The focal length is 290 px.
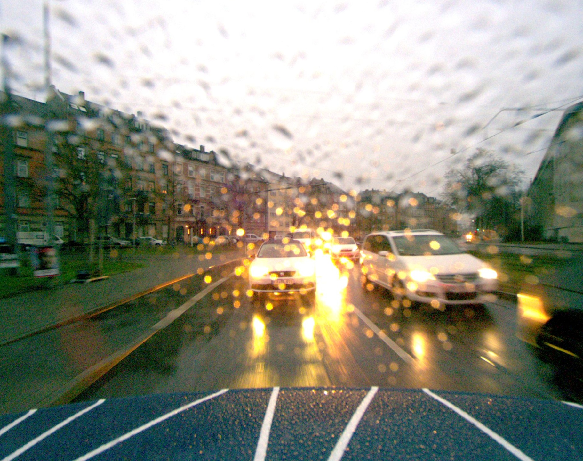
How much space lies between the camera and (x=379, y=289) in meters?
7.60

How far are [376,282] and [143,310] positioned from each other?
5907 mm

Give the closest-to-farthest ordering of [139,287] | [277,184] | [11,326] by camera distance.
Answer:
[11,326]
[139,287]
[277,184]

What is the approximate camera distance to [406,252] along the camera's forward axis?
880cm

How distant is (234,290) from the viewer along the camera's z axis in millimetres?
9104

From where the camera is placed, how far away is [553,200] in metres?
37.5

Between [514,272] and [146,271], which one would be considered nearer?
[514,272]

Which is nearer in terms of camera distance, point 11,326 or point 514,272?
point 11,326

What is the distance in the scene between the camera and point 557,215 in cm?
3639

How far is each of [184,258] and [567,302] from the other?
20.6 meters

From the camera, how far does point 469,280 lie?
559 cm

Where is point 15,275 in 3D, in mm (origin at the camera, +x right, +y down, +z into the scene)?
(-10508, 1713, 10490)

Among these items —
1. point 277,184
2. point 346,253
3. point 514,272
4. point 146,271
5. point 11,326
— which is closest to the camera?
point 11,326

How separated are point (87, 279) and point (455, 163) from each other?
64.3 m

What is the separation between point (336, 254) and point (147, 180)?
4119cm

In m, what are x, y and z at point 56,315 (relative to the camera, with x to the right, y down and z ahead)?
(-4.97, 1.80, 5.84)

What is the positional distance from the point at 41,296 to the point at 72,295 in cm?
74

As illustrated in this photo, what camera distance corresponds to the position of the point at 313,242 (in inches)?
1200

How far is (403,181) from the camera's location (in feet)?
78.5

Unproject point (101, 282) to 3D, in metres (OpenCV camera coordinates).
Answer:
(-6.61, 1.82, 9.72)

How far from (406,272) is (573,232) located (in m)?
32.1

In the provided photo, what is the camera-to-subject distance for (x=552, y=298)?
2.75 m

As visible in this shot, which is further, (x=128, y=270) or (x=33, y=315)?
(x=128, y=270)
